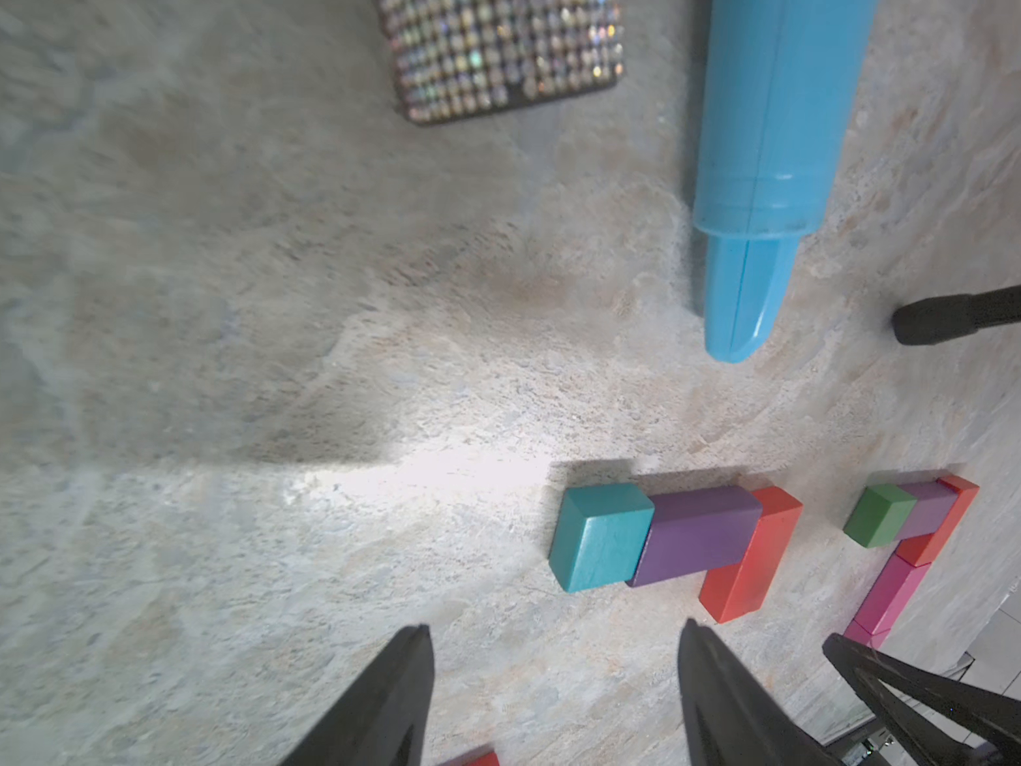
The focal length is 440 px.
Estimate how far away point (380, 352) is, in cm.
10.3
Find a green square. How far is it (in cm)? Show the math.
Location: (882, 511)
Opposite edges: (863, 545), (896, 486)
Size in pixels = √((896 − 863)² + (545 − 486)²) = 68 px
True size ≈ 3.7 cm
Depth = focal length × true size ÷ size in pixels = 440 × 3.7 ÷ 68 = 23.9 cm
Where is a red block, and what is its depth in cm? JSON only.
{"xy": [734, 590], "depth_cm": 19.7}
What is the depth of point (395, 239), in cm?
9.5
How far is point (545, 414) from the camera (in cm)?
13.1
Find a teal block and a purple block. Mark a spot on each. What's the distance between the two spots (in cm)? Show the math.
Teal block: pixel (607, 514), depth ≈ 14.0 cm
Purple block: pixel (703, 525), depth ≈ 16.4 cm
Offset across the image ≈ 4.0 cm
Depth offset = 16.4 − 14.0 = 2.4 cm
Total distance = √(offset across the image² + depth offset²) = √(4.0² + 2.4²) = 4.7 cm
